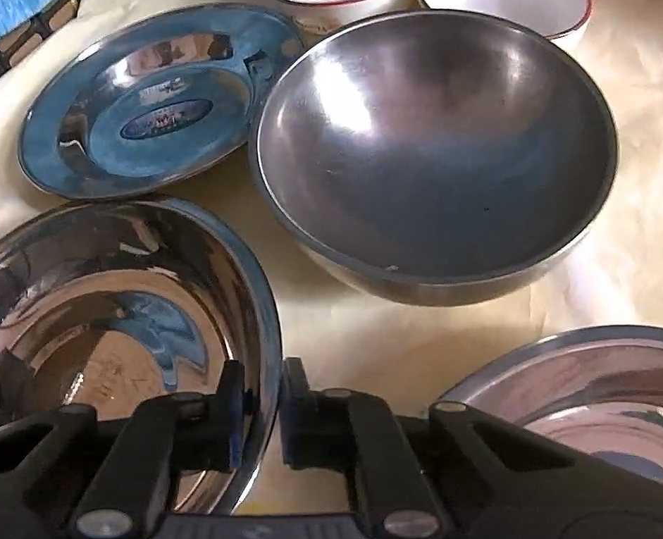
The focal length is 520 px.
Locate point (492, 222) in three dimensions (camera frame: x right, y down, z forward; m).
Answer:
(0.054, -0.015, 0.167)

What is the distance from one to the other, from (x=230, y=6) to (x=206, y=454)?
0.881 feet

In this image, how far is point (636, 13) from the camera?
241mm

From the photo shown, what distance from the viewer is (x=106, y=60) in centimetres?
27.8

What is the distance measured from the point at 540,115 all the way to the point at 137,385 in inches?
6.88

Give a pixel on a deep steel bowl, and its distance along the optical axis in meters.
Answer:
(436, 159), 0.190 meters

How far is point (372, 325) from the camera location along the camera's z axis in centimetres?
18.8

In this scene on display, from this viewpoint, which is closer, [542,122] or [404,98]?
[542,122]

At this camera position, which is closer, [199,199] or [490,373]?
[490,373]

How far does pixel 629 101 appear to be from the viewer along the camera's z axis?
21.9cm

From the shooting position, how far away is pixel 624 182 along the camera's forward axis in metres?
0.198

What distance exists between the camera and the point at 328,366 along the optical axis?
182mm

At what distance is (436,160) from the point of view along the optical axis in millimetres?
190

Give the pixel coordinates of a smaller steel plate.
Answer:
(640, 427)

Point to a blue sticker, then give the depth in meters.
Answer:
[167, 120], 0.261 meters

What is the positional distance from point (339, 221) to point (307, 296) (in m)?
0.036

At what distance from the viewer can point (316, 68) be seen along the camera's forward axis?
0.641ft

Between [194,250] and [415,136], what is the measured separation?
93 mm

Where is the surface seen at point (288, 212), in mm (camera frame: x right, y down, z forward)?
(-13, -18, 163)

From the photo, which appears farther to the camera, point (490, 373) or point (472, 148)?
point (472, 148)
